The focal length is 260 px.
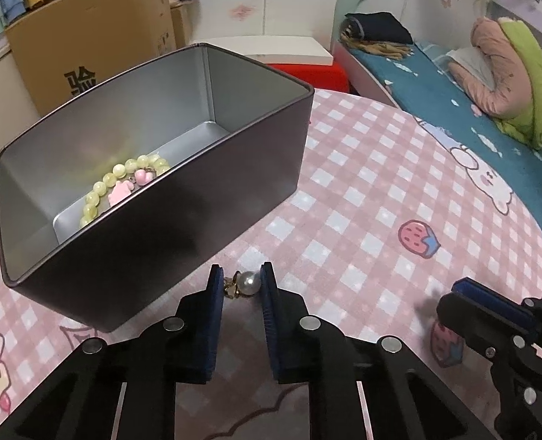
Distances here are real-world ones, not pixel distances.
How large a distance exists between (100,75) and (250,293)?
75.4 cm

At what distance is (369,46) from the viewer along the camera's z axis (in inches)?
38.68

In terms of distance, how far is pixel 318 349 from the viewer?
0.070m

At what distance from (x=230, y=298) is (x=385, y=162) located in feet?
0.480

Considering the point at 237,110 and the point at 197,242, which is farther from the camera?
the point at 237,110

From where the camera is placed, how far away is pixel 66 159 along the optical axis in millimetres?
120

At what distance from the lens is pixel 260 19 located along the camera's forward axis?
106.9cm

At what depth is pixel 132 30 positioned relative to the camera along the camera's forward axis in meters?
0.462

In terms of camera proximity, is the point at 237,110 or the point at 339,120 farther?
the point at 339,120

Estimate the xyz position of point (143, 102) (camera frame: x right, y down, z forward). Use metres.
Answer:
(-0.078, -0.073, 0.139)

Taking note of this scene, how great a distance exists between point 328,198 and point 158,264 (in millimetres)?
106

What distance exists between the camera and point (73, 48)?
43.9 centimetres

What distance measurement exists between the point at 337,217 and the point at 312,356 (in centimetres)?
9.7

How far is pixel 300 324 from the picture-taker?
0.261 feet

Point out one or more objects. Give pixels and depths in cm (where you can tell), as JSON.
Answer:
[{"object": "green bead bracelet", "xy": [107, 187]}, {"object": "dark metal tin", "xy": [244, 192], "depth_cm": 11.5}, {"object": "pink checked table", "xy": [372, 199], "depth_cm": 16.4}, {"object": "pearl earring", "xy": [247, 284], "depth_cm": 12.4}, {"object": "bed", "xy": [433, 92], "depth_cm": 88.3}]

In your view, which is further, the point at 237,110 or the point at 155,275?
the point at 237,110

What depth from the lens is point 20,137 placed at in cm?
8.6

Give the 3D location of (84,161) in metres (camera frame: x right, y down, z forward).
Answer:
(-0.115, -0.036, 0.132)
